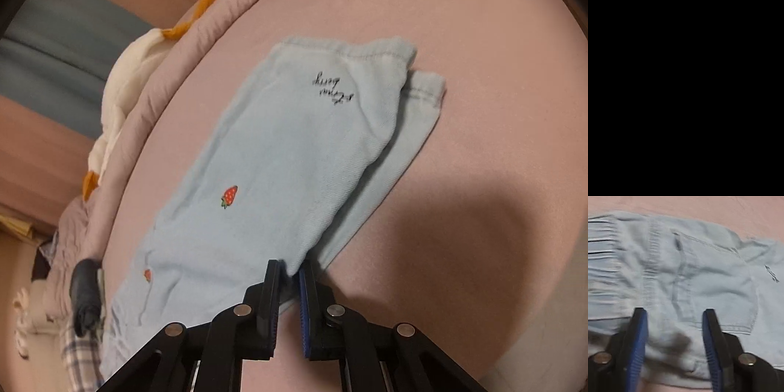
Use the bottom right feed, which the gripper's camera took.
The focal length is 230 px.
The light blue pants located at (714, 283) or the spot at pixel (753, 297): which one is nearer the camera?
the light blue pants located at (714, 283)
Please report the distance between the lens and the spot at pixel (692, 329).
0.17 m
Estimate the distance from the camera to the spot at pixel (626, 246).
0.17 m
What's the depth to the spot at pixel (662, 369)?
0.17 m
